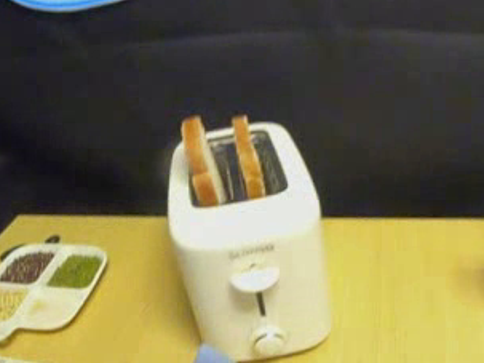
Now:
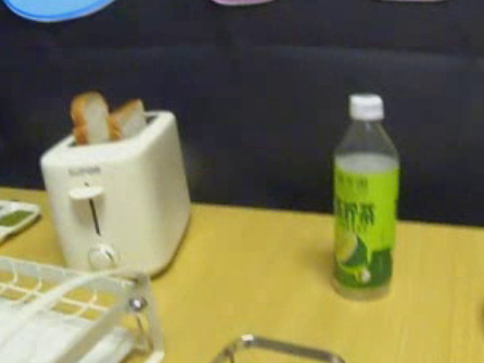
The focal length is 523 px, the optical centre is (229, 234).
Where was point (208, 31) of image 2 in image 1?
[293, 14]
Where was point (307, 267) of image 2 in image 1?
[470, 294]
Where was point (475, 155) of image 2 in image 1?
out of view
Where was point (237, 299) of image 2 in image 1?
[437, 355]
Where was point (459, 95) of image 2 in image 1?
out of view
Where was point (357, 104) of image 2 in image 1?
out of view
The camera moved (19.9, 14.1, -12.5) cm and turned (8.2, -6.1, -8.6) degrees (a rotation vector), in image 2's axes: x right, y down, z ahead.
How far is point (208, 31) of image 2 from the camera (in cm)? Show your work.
Same point in image 1: (293, 14)
Lens distortion: too large to triangulate
Estimated depth ≈ 68.4 cm
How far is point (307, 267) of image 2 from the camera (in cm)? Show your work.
Same point in image 1: (470, 294)
Lens distortion: too large to triangulate
Estimated depth ≈ 56.4 cm
